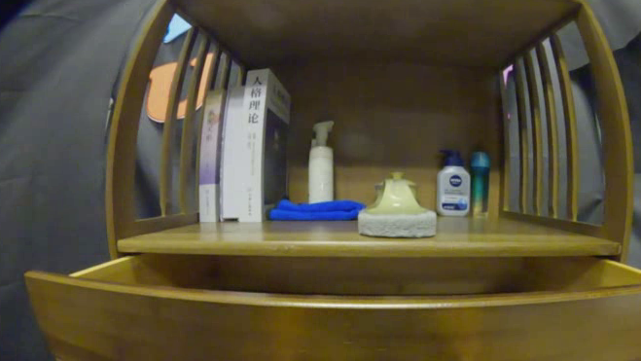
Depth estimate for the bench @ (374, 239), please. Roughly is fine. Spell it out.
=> Twenty-six centimetres
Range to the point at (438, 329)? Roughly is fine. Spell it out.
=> Twelve centimetres
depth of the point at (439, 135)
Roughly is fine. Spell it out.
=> Fifty-eight centimetres
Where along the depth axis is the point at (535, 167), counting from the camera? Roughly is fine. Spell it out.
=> Forty centimetres
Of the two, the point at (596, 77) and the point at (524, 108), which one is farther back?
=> The point at (524, 108)
